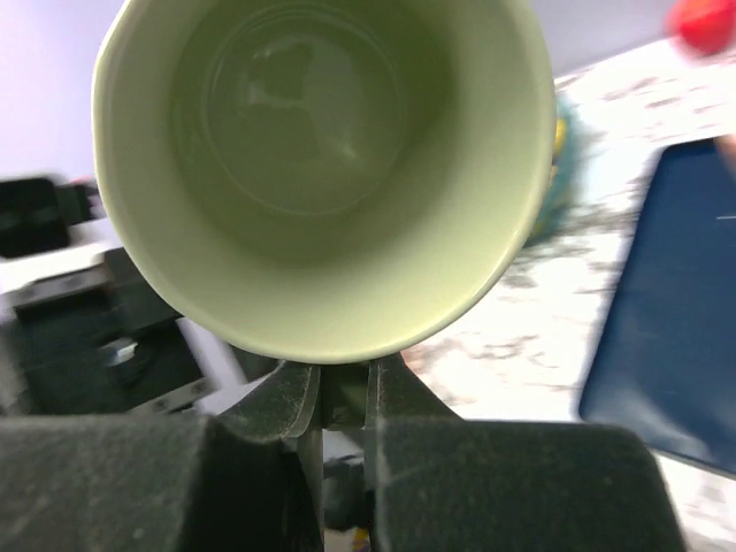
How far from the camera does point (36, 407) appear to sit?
19.9 centimetres

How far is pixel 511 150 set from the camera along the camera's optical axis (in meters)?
0.099

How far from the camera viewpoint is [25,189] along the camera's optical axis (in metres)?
0.235

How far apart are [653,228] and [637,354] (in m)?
0.161

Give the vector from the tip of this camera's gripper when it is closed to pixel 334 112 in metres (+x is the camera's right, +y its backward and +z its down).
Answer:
(-0.007, -0.006, -0.077)

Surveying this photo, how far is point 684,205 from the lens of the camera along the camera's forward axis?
0.519 meters

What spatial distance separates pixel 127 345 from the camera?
0.756 feet

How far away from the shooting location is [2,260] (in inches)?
9.27

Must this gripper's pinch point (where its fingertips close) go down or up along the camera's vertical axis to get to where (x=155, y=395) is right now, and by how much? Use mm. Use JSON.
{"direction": "down", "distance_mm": 39}

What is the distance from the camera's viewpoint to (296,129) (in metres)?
0.154

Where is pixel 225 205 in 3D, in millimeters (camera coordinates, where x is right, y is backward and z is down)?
(-44, -135, -22)

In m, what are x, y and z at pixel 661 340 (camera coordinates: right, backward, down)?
(0.305, -0.469, 0.065)

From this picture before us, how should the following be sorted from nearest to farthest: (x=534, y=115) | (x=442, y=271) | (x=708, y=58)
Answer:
(x=534, y=115) → (x=442, y=271) → (x=708, y=58)

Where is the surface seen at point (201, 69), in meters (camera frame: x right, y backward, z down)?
(-0.045, -0.120, -0.056)

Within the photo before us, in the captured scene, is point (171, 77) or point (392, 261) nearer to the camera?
point (171, 77)

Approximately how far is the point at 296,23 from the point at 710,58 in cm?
67.8

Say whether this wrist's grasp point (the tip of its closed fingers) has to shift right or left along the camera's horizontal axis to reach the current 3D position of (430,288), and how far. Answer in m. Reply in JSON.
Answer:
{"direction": "right", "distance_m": 0.021}

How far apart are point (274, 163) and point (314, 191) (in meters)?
0.017

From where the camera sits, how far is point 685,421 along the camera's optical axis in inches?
16.51

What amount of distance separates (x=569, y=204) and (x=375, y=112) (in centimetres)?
58.1

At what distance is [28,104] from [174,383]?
80.9 centimetres

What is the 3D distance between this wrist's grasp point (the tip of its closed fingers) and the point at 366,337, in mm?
44

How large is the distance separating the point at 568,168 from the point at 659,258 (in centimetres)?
16.4

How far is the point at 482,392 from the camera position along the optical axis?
0.625 metres

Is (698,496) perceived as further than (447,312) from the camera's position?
Yes

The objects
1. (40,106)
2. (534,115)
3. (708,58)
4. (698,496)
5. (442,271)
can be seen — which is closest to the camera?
(534,115)

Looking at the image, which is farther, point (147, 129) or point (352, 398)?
point (352, 398)
